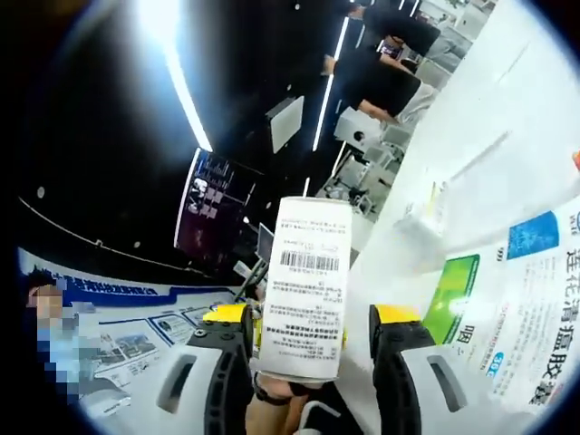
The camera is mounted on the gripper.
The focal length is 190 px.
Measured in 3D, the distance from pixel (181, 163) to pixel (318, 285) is 8.6 feet.
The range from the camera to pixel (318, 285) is 0.3 feet.
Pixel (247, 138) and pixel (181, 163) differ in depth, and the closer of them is pixel (181, 163).
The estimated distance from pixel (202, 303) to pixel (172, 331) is 4.2 feet.
